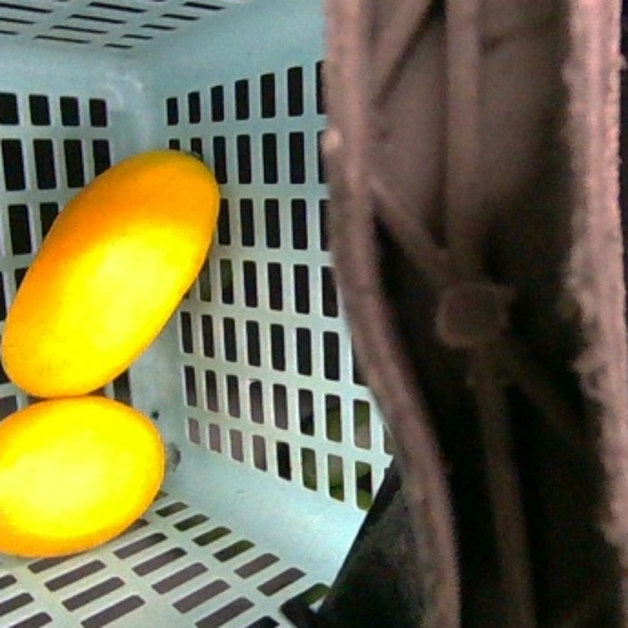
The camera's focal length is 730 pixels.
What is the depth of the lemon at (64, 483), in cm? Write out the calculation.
Physical size ≈ 6.2 cm
Endpoints: (27, 409), (97, 547)
Size in the image = √((97 - 27)² + (547 - 409)²) = 155 px
Depth = focal length · physical size / size in the image = 730 · 6.2 / 155 = 29.2 cm
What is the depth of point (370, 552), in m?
0.087
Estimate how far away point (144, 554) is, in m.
0.299
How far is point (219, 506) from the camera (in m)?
0.330
